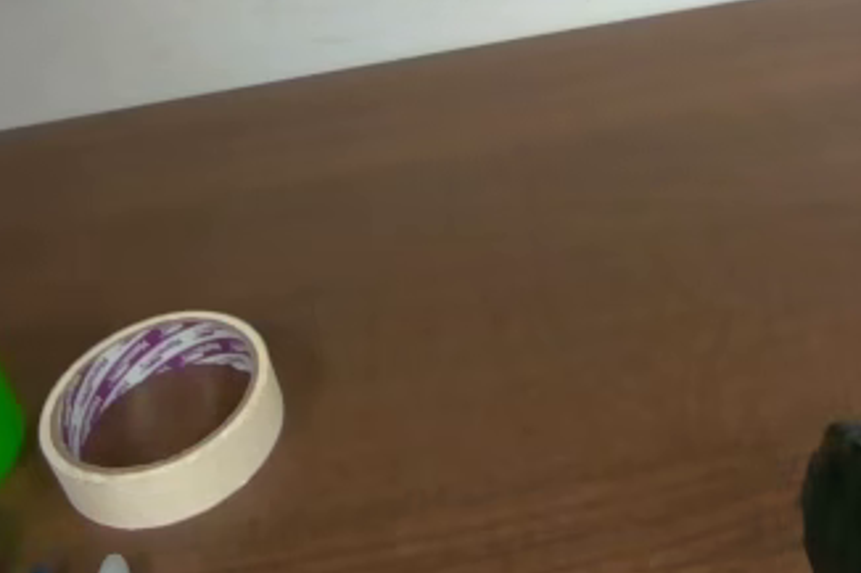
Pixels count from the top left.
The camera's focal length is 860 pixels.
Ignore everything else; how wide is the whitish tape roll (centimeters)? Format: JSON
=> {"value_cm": 8.4}
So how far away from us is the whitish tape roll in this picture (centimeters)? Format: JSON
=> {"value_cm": 29.7}
